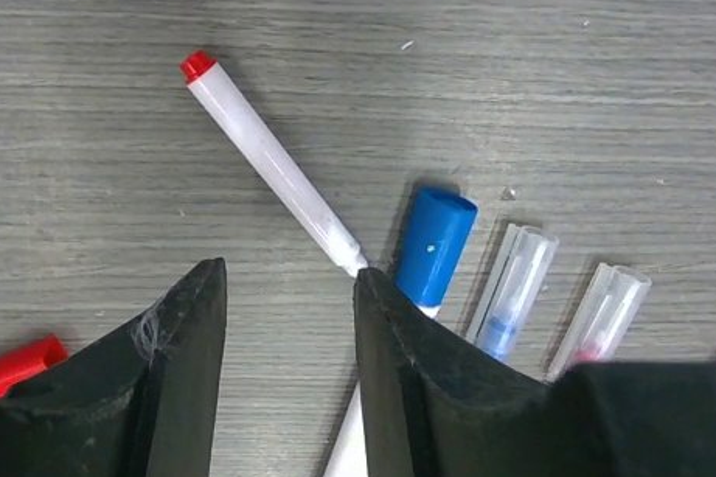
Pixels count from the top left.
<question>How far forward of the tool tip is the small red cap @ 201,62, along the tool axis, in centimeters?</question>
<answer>4 centimeters along the approach axis.</answer>
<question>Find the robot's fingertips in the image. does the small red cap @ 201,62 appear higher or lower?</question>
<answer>In the image, the small red cap @ 201,62 appears higher than the robot's fingertips.</answer>
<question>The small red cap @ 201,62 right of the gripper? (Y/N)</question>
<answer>N</answer>
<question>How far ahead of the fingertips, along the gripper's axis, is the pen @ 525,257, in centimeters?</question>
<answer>Still 2 centimeters.</answer>
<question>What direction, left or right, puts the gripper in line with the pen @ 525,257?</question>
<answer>Easy: right.</answer>
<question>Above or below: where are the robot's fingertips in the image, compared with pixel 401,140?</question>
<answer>The robot's fingertips appear below pixel 401,140 in the image.</answer>
